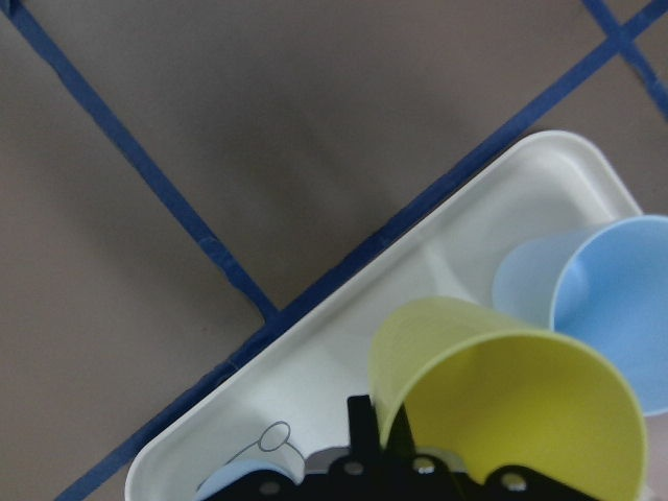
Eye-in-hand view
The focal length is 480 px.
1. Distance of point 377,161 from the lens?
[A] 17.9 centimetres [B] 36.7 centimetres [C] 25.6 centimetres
C
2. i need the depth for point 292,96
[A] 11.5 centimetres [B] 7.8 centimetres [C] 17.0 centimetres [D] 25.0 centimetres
D
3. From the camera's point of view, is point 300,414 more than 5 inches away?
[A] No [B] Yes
B
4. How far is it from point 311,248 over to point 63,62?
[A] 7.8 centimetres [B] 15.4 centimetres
B
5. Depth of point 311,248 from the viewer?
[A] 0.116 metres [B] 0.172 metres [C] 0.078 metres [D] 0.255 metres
D
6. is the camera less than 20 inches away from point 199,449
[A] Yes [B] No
A
